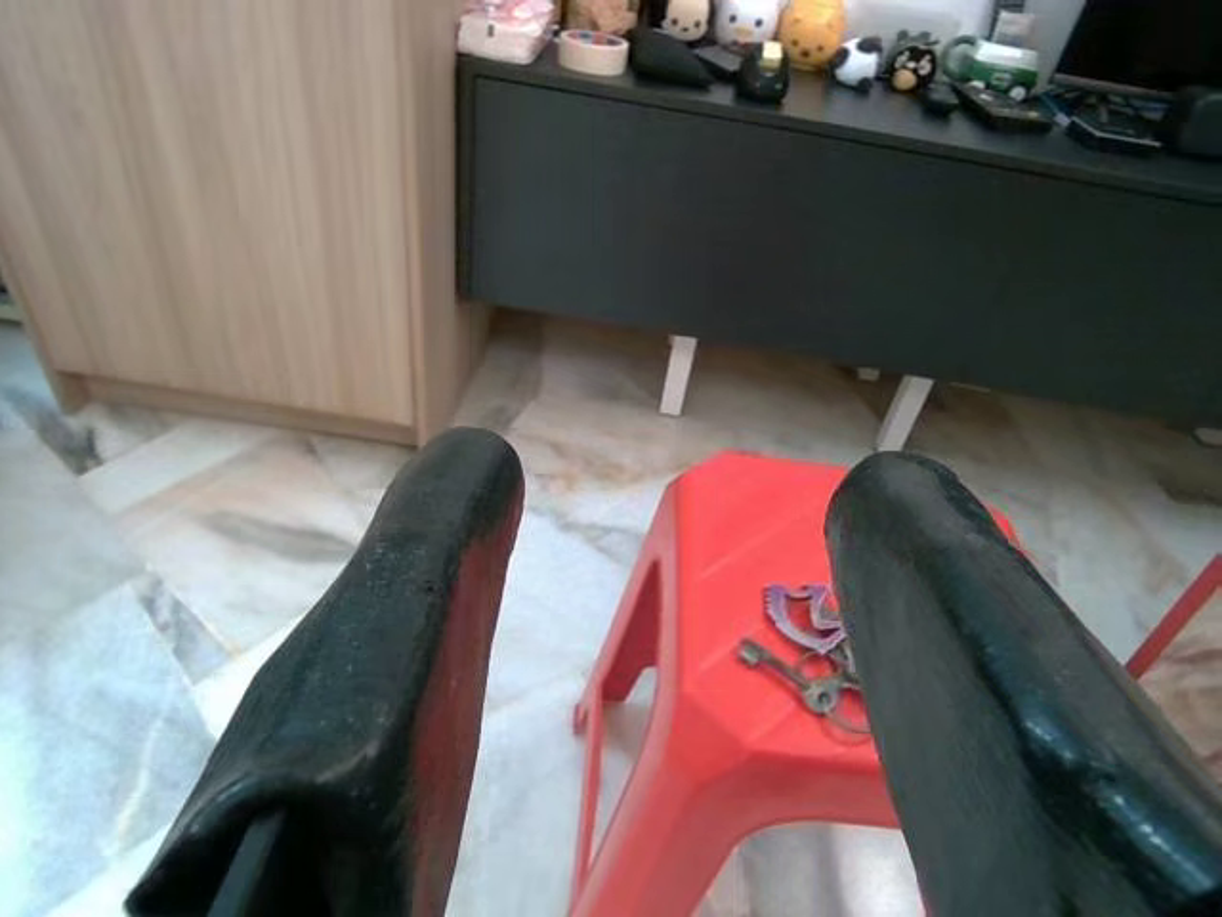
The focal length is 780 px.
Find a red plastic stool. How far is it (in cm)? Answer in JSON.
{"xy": [736, 763], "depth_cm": 43.1}
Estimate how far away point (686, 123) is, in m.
0.997
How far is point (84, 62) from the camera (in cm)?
86.7
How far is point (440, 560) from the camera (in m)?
0.071
